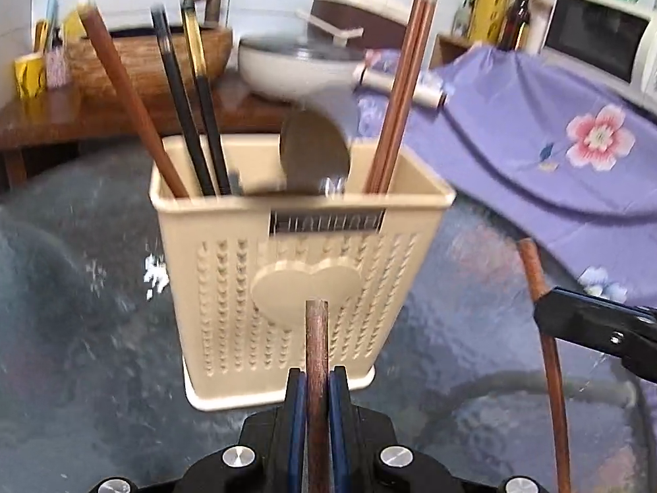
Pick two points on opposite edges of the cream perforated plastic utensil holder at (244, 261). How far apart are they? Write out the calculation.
Real size ≈ 12.9 cm
Opposite edges: (172, 291), (423, 257)
Apparent size = √((423 − 172)² + (291 − 257)²) = 253 px
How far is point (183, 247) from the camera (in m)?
0.164
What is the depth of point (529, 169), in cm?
74.4
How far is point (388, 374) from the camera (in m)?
0.297
